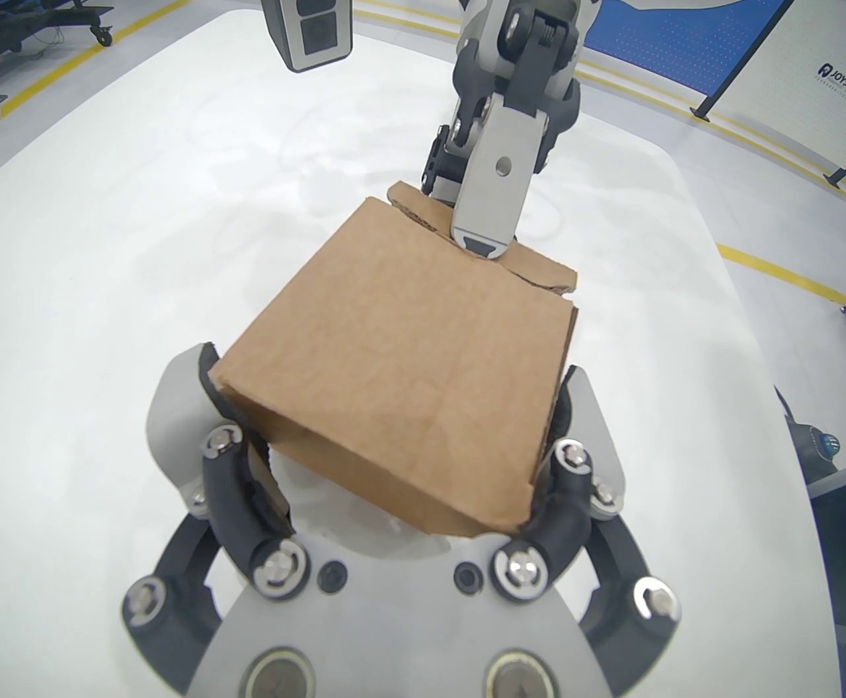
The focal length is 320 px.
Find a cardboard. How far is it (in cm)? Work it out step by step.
Location: (404, 367)
Edges: (287, 285), (547, 427)
Size in pixels = sqrt((547 - 287)^2 + (427 - 285)^2) = 296 px
Physical size ≈ 8.4 cm
Distance from the camera = focal length * physical size / size in pixels = 320 * 8.4 / 296 = 9.1 cm
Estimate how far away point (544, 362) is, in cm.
9.7
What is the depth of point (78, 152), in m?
0.200
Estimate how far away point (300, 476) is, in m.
0.137
